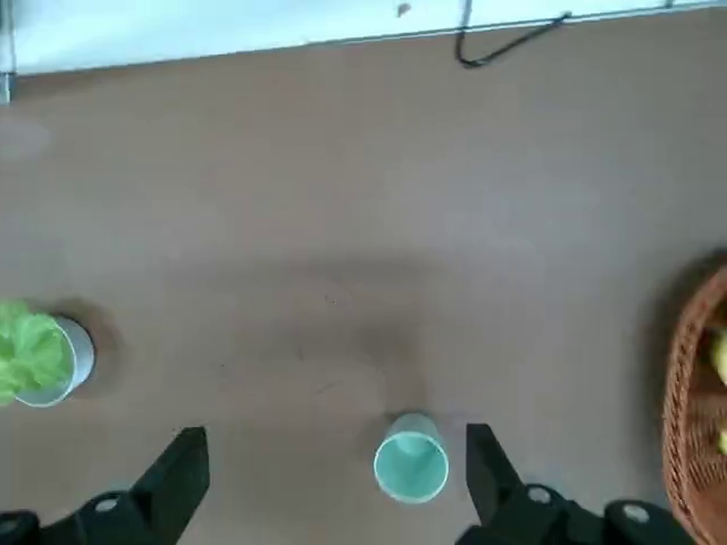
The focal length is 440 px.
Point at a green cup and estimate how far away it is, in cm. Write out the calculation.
Pixel: (410, 460)
Endpoints: (411, 413), (411, 503)
Apparent span = 503 - 413 = 90 px
Physical span ~ 10.0 cm
Depth = focal length * physical span / apparent span = 440 * 10.0 / 90 = 48.9 cm
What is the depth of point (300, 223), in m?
0.541
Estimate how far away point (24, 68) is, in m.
0.587
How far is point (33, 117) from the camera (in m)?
0.587
